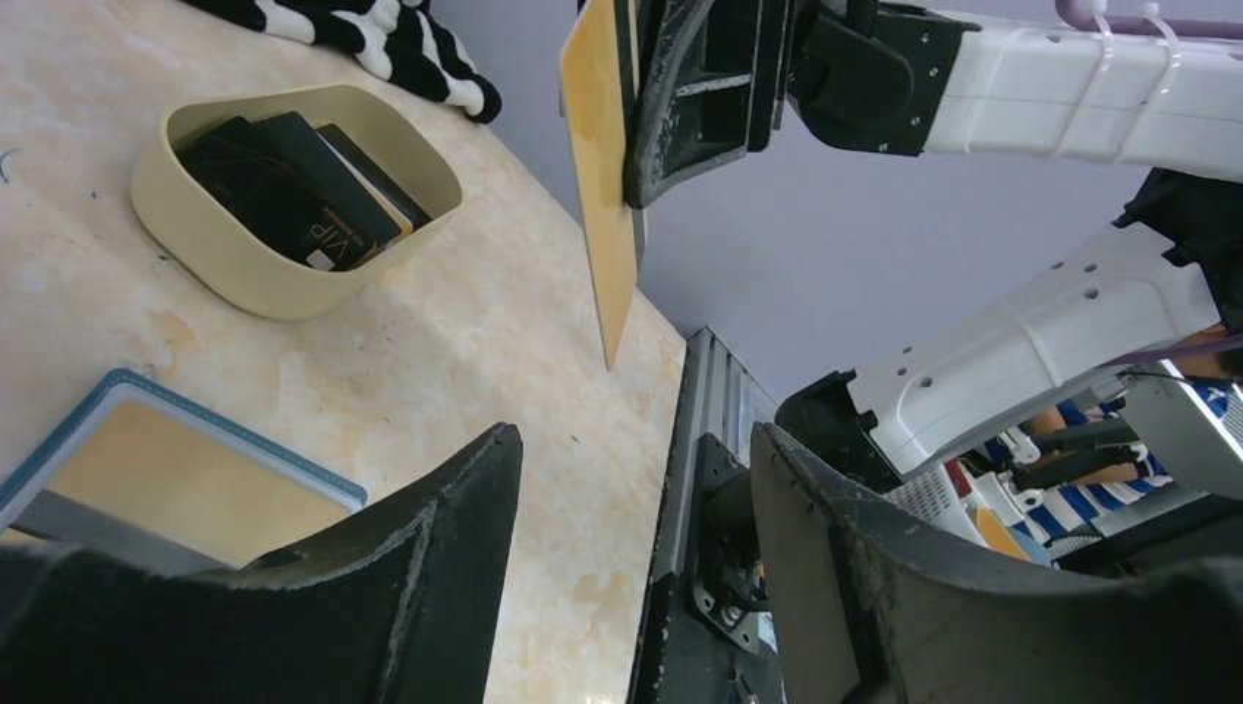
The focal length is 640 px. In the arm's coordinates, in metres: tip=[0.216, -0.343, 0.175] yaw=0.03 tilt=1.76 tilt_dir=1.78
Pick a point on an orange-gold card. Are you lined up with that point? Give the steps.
Orange-gold card: pixel (601, 191)
Where the gripper would land if it went straight down: (298, 689)
Gap right in the picture ≈ -0.040 m (as if seen from straight overhead; perspective puts the point's pixel right of the landing spot)
Gap up in the picture ≈ 0.021 m
Picture right, in the arm's axes = (cos(yaw), sin(yaw)) = (cos(0.03), sin(0.03)) = (1.000, 0.030)
Picture up, in the arm's axes = (-sin(yaw), cos(yaw)) = (-0.030, 1.000)
Move = gap right · picture right + gap up · picture up = -0.040 · (1.000, 0.030) + 0.021 · (-0.030, 1.000) = (-0.041, 0.020) m
Target = tip + move = (0.216, -0.343) + (-0.041, 0.020) = (0.175, -0.323) m
Distance to move = √((-0.041)² + 0.020²) = 0.046 m
Lined up (within 0.02 m)? 0.046 ≥ 0.02, so no
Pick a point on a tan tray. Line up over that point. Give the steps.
Tan tray: pixel (235, 272)
Where the gripper would land if it went straight down: (298, 689)
Gap right in the picture ≈ -0.104 m
Gap up in the picture ≈ 0.128 m
Picture right, in the arm's axes = (cos(yaw), sin(yaw)) = (cos(0.03), sin(0.03)) = (1.000, 0.030)
Picture up, in the arm's axes = (-sin(yaw), cos(yaw)) = (-0.030, 1.000)
Move = gap right · picture right + gap up · picture up = -0.104 · (1.000, 0.030) + 0.128 · (-0.030, 1.000) = (-0.108, 0.125) m
Target = tip + move = (0.216, -0.343) + (-0.108, 0.125) = (0.108, -0.218) m
Distance to move = √((-0.108)² + 0.125²) = 0.165 m
Lined up before moving (within 0.02 m)? 0.165 ≥ 0.02, so no
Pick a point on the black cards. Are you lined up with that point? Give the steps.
Black cards: pixel (286, 184)
Where the gripper would land if it went straight down: (298, 689)
Gap right in the picture ≈ -0.115 m
Gap up in the picture ≈ 0.186 m
Picture right, in the arm's axes = (cos(yaw), sin(yaw)) = (cos(0.03), sin(0.03)) = (1.000, 0.030)
Picture up, in the arm's axes = (-sin(yaw), cos(yaw)) = (-0.030, 1.000)
Move = gap right · picture right + gap up · picture up = -0.115 · (1.000, 0.030) + 0.186 · (-0.030, 1.000) = (-0.121, 0.183) m
Target = tip + move = (0.216, -0.343) + (-0.121, 0.183) = (0.095, -0.160) m
Distance to move = √((-0.121)² + 0.183²) = 0.219 m
Lined up (within 0.02 m)? 0.219 ≥ 0.02, so no
